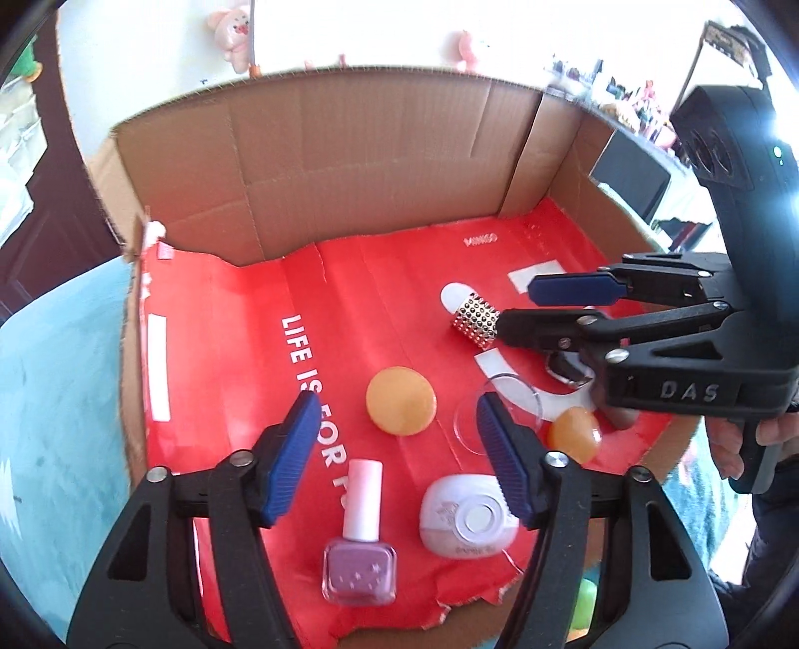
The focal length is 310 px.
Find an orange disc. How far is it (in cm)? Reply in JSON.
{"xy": [401, 408], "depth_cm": 15.1}
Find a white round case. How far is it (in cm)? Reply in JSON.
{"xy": [467, 519], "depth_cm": 11.9}
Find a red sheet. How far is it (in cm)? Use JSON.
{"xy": [240, 360], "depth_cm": 16.4}
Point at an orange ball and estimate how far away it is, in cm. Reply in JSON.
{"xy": [575, 435], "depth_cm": 15.6}
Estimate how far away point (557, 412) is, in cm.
18.1
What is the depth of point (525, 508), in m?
0.062
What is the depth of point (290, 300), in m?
0.199
